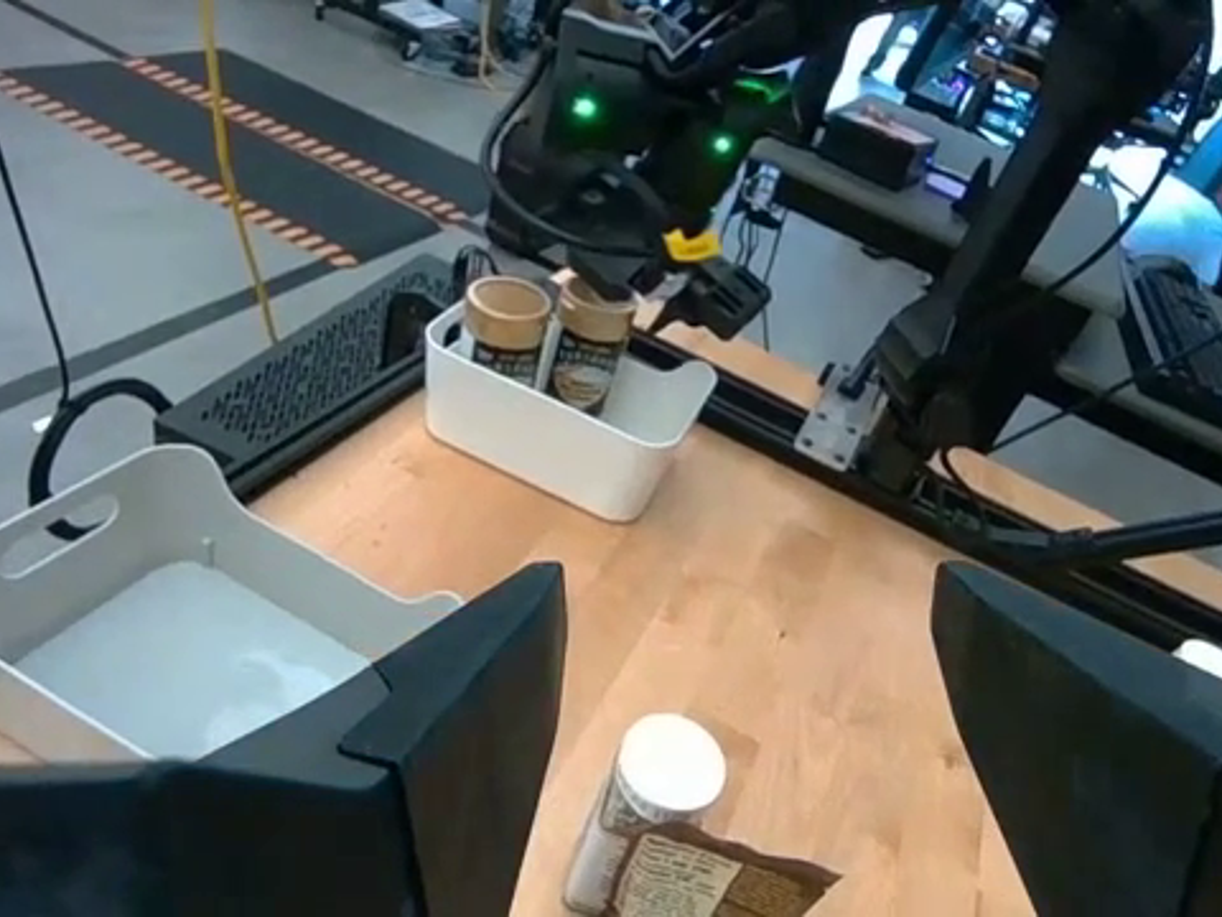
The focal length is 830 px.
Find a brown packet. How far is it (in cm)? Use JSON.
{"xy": [693, 874], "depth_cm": 31.8}
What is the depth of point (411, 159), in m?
3.088
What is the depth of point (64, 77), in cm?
275.8
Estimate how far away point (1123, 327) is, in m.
1.031
